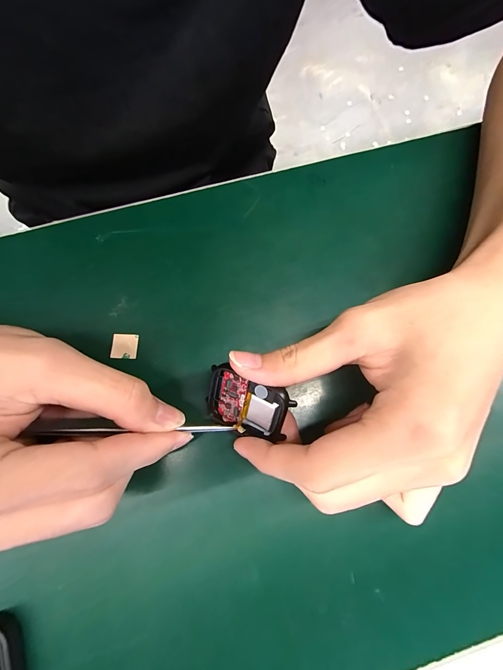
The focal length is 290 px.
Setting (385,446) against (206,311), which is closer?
(385,446)

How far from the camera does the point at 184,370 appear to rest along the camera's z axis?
0.178m

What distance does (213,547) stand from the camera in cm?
15.3

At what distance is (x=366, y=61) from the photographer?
1.274m

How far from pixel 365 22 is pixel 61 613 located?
2.004 m

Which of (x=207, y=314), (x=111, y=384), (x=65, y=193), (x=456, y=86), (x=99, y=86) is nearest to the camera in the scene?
(x=111, y=384)

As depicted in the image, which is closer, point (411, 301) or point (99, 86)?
point (411, 301)

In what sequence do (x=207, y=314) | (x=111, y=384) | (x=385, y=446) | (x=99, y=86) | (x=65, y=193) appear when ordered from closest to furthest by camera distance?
1. (x=385, y=446)
2. (x=111, y=384)
3. (x=207, y=314)
4. (x=99, y=86)
5. (x=65, y=193)

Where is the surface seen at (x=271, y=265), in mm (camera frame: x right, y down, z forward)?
(13, -47, 195)

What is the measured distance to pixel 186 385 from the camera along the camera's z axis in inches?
6.94

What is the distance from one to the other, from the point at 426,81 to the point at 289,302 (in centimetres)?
165.4

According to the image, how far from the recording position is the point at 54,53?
217 mm

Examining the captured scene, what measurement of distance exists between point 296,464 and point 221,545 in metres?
0.073

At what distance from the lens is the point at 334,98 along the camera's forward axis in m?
1.194

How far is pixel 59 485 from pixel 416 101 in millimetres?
1697

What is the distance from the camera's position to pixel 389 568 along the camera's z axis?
154 mm

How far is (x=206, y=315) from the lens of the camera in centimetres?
18.6

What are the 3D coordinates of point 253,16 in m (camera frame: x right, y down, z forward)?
(0.001, -0.225, 0.206)

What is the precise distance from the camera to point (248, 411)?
0.522 ft

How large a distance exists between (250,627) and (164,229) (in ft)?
0.767

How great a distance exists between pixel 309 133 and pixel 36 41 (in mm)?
1160

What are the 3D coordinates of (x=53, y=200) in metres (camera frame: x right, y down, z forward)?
(-0.235, -0.160, 0.347)
